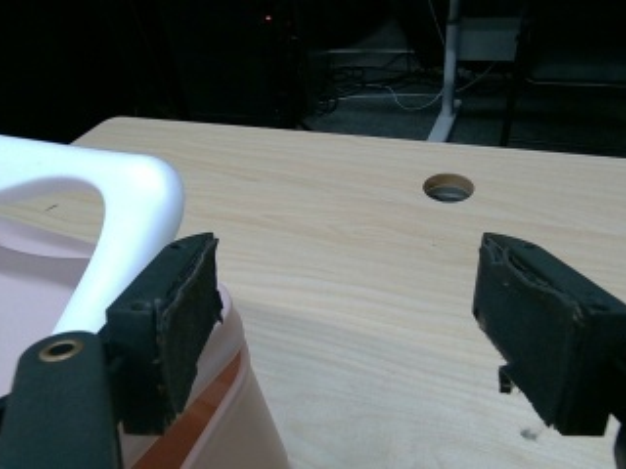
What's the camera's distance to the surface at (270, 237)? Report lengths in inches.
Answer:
16.2
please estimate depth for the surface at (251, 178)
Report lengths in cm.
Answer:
49.2
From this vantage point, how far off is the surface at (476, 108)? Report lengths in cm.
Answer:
173.7
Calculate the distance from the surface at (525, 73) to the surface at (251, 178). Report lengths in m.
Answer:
0.902
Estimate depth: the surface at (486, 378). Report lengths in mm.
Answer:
280
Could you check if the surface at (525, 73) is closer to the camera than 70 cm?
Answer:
No.
